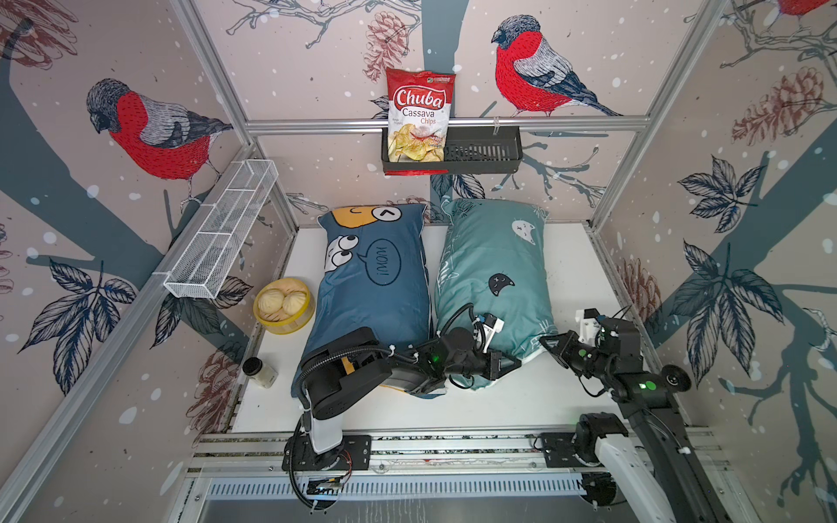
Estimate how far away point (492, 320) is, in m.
0.76
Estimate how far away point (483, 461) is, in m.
0.73
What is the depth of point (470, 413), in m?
0.81
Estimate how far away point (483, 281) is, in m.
0.88
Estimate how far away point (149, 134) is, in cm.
65.7
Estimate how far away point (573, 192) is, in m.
1.18
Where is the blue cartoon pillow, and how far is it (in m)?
(372, 275), 0.901 m
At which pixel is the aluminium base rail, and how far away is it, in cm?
(214, 452), 75.9 cm
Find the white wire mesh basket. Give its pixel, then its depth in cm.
(202, 270), 71.0 cm
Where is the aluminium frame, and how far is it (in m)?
(134, 315), 0.579 m
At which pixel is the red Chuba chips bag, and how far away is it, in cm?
(420, 102), 84.5 cm
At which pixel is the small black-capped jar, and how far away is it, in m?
(260, 374), 0.788 m
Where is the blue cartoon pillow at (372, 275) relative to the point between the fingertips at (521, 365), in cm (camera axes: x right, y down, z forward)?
-38.3, -20.6, 13.3
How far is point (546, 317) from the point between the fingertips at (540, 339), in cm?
9.1
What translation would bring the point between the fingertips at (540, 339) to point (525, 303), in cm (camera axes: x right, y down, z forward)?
-1.7, -7.8, 6.2
